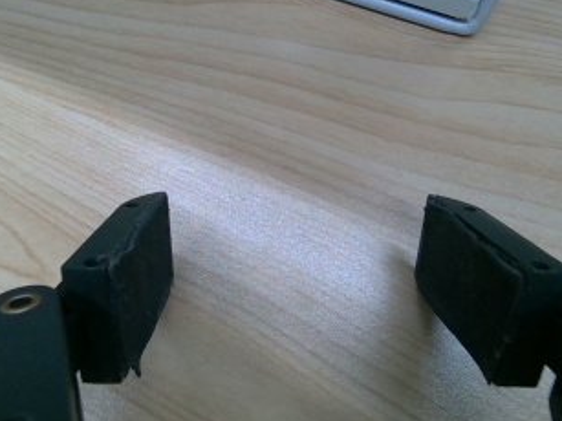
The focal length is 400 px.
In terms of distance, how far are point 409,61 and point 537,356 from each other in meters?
0.111

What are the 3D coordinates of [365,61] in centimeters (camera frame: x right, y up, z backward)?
(3.1, 5.4, -14.6)

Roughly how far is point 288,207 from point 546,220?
0.075 meters

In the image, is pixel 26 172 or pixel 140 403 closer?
pixel 140 403

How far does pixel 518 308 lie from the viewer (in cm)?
6.5

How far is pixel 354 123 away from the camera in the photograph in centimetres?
13.2

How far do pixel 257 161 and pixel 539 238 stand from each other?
0.275 feet

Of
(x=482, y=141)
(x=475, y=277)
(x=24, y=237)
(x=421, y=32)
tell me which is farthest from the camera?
(x=421, y=32)

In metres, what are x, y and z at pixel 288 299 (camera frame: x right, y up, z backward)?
(0.002, -0.023, -0.104)

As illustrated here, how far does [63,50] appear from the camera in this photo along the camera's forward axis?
0.469 ft

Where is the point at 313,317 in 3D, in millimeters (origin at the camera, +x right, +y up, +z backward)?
(8, -27, -102)

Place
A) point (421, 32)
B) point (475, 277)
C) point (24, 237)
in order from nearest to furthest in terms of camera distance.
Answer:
1. point (475, 277)
2. point (24, 237)
3. point (421, 32)

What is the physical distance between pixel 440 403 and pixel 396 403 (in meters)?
0.010

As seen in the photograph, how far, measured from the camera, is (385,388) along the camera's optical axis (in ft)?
0.311

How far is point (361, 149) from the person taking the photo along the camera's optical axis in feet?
0.418

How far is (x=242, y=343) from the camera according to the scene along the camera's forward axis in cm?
9.8

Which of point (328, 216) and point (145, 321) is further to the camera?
point (328, 216)

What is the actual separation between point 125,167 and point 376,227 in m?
0.077

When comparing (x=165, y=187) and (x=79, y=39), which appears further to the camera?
(x=79, y=39)

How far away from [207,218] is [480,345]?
2.88 inches

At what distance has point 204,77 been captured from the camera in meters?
0.139

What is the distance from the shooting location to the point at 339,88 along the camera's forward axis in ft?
0.455

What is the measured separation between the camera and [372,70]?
144 mm
